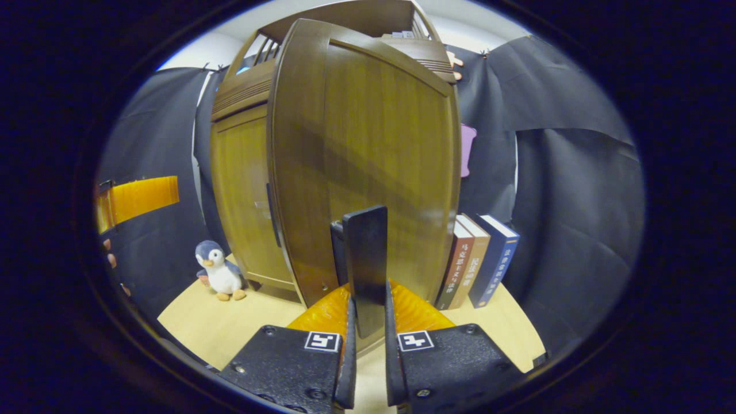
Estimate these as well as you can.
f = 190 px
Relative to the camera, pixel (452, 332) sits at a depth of 2.4 inches.
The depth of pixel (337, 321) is 3.3 inches.
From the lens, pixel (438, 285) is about 15.1 inches away.
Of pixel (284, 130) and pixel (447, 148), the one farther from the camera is pixel (447, 148).
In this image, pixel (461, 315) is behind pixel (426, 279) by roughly 3.4 inches.
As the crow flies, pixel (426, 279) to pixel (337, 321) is 11.5 inches.
